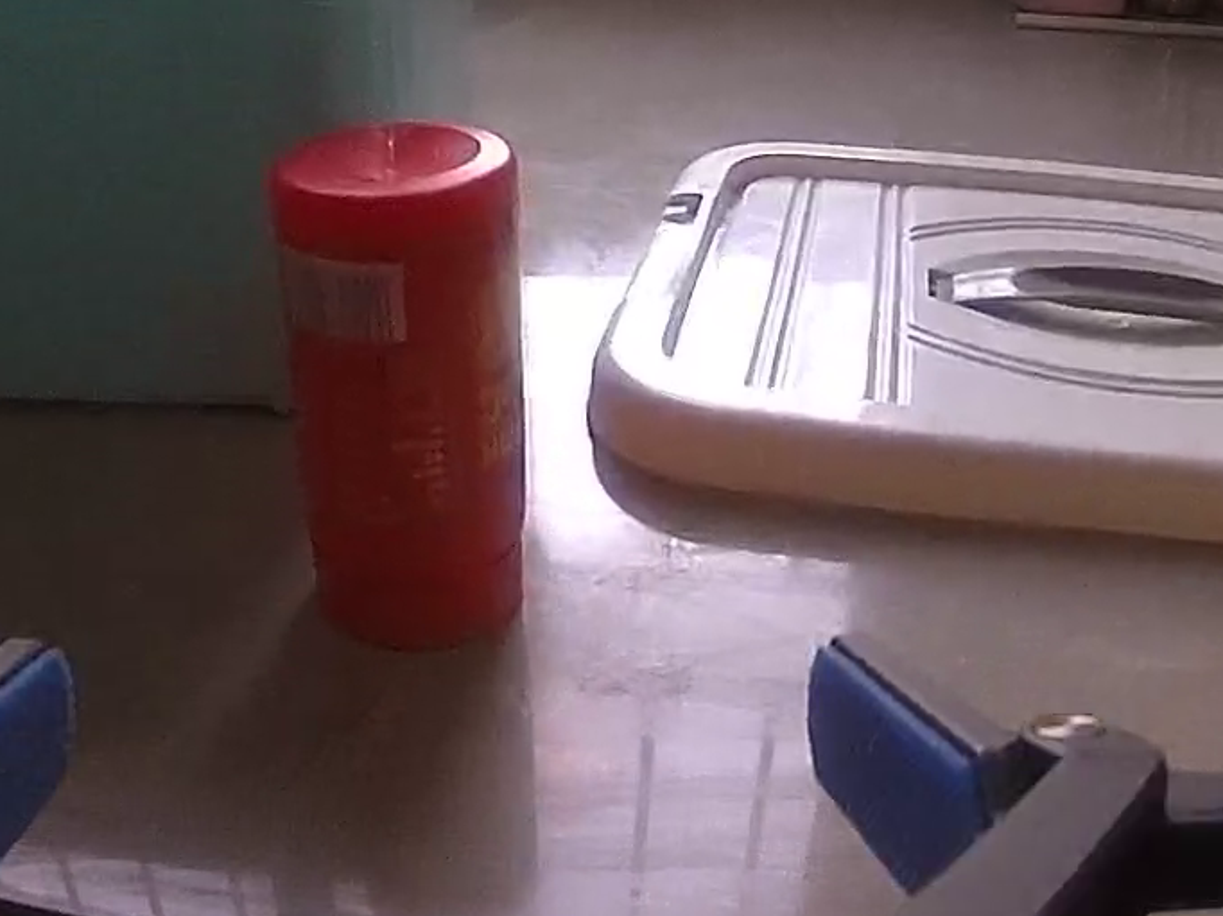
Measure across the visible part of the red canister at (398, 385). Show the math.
Actual size ≈ 4.4 cm
Opposite edges: (293, 388), (519, 382)
Size in pixels = √((519 - 293)² + (388 - 382)²) = 226 px
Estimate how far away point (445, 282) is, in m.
0.243
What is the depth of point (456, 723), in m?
0.260
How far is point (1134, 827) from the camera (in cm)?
7.6
